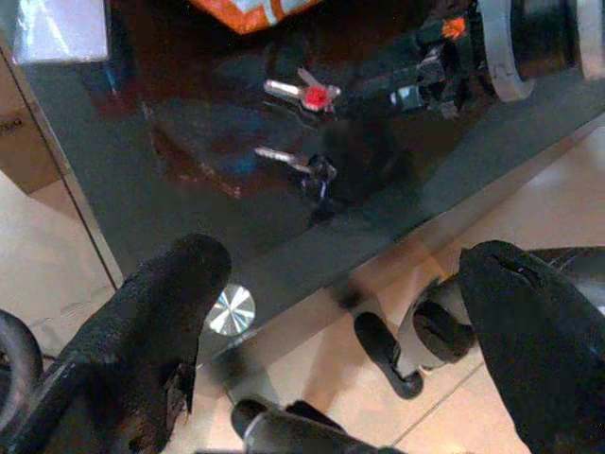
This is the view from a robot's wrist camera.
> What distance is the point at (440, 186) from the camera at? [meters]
0.267 m.
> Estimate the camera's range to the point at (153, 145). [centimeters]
25.0 cm.
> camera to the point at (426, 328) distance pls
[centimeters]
44.7 cm.
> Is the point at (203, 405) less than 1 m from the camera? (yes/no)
Yes.
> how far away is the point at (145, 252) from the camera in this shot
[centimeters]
22.2 cm.
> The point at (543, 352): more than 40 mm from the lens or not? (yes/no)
Yes.
